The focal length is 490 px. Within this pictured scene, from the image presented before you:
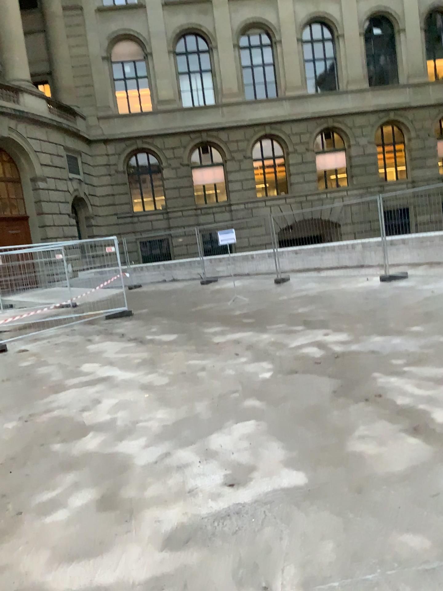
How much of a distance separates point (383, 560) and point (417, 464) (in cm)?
93

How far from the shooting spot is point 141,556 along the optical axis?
233cm

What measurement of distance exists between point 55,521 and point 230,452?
119cm

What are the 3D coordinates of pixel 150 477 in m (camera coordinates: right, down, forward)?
(-0.45, 1.21, 3.14)

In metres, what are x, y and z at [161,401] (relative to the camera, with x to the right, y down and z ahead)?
(-0.57, 1.10, 4.77)

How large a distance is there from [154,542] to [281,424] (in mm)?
1570

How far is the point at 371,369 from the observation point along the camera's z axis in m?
4.78

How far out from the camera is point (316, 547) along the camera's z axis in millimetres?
2221

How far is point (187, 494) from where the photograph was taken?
286 centimetres

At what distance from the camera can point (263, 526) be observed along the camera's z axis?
8.02 ft

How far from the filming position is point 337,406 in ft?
13.1

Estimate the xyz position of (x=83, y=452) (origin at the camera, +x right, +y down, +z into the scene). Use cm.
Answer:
(-105, 124, 373)

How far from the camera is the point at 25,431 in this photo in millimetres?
4383

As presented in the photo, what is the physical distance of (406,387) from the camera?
416 cm

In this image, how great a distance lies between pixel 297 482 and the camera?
2834 mm
